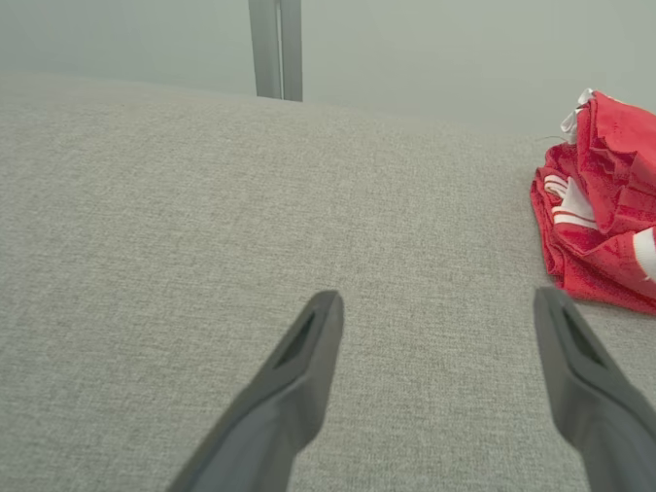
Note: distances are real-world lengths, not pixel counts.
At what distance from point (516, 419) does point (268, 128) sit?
29.7 cm

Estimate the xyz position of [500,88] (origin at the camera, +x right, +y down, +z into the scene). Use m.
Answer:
(0.274, -0.253, 0.741)

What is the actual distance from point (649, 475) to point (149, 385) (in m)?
0.189

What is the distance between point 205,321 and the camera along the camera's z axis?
230 mm

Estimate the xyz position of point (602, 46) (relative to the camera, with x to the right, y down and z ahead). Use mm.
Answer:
(410, -305, 672)

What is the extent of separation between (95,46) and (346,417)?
0.818 metres

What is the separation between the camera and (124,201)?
301 millimetres

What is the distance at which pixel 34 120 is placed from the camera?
0.393 metres

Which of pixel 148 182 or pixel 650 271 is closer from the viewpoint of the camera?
pixel 650 271

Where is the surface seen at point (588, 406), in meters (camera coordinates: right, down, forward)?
(0.042, 0.027, 0.072)

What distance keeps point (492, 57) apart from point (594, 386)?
0.747 m

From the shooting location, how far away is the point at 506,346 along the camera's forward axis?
21.8 centimetres

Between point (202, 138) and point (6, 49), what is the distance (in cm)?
67.2

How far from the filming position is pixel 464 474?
0.174 metres

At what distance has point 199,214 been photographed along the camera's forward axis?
11.53 inches

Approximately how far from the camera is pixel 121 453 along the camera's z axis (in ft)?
0.610

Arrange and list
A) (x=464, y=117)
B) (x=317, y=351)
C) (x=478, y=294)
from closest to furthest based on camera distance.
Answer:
(x=317, y=351)
(x=478, y=294)
(x=464, y=117)

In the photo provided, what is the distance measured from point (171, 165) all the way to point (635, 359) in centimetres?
30.0

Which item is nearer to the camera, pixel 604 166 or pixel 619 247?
pixel 619 247

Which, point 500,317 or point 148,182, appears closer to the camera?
point 500,317

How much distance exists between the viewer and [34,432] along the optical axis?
0.193 meters

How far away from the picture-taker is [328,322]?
0.097 m

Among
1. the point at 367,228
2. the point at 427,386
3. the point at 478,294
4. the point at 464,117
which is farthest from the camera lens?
the point at 464,117
